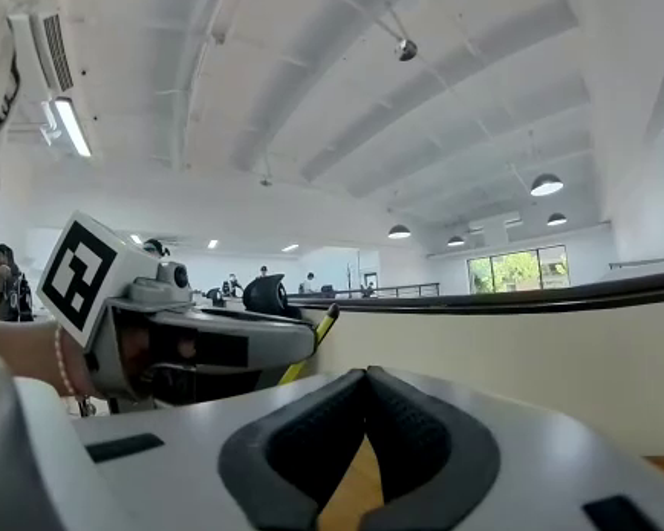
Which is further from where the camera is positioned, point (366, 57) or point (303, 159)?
point (303, 159)

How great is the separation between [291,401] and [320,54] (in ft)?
10.614

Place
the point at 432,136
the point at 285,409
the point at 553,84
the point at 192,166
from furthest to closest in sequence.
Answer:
the point at 192,166 > the point at 432,136 > the point at 553,84 > the point at 285,409

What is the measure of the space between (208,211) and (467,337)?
4756 millimetres

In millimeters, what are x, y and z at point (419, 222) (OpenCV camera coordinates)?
(2442, -1200, 6063)

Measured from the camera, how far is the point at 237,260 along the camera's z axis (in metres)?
5.180

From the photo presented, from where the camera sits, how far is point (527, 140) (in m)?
2.957

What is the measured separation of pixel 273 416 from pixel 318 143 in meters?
4.490

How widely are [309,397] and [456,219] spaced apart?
6.671 meters

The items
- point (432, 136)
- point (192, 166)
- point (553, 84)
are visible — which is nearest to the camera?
point (553, 84)

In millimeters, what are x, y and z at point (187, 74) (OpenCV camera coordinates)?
(-1721, -2094, 1970)

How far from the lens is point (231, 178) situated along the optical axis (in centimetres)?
436.9

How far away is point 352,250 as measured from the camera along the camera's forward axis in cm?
577.7

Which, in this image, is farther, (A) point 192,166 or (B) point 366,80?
(A) point 192,166

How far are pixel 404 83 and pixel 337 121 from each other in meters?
1.239

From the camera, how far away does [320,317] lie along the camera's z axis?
3.058 feet

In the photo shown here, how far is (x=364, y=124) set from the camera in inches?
136.37

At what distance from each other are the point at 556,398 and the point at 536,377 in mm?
56

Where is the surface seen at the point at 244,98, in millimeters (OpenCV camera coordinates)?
(-1279, -2245, 2703)

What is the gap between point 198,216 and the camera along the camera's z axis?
412.1 centimetres

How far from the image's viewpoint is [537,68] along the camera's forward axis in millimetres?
1672

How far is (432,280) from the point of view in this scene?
5.879 m

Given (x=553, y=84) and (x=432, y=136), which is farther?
(x=432, y=136)
